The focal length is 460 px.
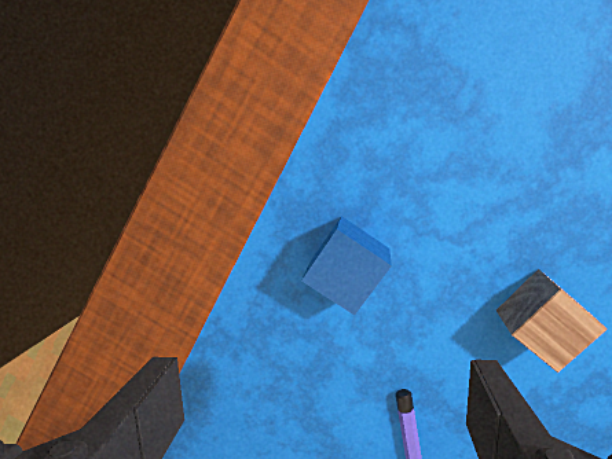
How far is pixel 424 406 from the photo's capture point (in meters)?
0.27

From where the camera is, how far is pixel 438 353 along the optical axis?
264 mm

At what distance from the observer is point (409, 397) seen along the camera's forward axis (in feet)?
0.86

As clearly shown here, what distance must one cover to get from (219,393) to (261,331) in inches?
2.09

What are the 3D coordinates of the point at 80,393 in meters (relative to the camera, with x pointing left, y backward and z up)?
(0.146, -0.306, -0.108)

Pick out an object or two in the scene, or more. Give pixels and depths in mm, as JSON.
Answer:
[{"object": "block", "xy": [348, 265], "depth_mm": 226}]

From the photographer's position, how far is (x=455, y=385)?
26.7 cm

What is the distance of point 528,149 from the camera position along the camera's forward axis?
23.2cm

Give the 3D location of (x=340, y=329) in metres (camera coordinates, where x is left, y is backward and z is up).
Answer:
(-0.021, -0.269, -0.060)

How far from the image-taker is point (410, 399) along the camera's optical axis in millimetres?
264

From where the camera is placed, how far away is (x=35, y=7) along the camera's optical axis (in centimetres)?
54.4

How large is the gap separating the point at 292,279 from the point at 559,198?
0.497 feet

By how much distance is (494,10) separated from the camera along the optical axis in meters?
0.22
